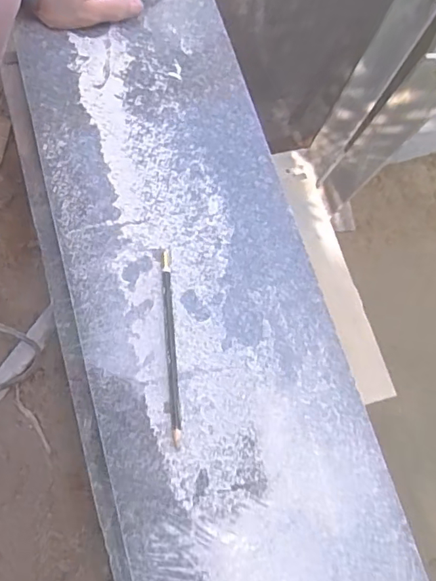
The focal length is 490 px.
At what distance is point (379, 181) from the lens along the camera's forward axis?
1.766 m

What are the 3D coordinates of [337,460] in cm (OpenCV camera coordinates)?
(9.1, 13.4, 41.6)

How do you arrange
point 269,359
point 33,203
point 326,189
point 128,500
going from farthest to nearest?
point 326,189 > point 33,203 > point 269,359 > point 128,500

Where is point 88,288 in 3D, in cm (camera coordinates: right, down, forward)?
(-11.6, -0.2, 41.7)

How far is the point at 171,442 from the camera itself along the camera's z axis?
1.305 ft

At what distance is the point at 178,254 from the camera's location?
43.4 centimetres

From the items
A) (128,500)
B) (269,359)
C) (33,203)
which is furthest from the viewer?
(33,203)

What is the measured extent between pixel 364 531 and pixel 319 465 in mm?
55

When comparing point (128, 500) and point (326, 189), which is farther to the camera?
point (326, 189)

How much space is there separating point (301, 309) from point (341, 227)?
1.267 meters

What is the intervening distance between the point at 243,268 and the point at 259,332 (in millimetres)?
58

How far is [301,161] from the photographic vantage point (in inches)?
65.61

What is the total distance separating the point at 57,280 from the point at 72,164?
0.112 meters

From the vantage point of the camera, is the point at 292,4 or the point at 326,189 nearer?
the point at 292,4

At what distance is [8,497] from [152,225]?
324 millimetres

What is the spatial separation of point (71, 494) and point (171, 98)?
41.1 cm

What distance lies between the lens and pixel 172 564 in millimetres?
379

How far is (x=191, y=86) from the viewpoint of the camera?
0.477 meters

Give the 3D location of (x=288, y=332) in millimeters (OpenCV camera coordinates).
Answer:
(56, 35, 433)

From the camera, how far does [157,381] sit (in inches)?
16.04

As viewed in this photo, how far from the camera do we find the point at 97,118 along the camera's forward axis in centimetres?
45.7

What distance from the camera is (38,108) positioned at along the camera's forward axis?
0.452 metres

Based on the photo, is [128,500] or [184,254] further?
[184,254]
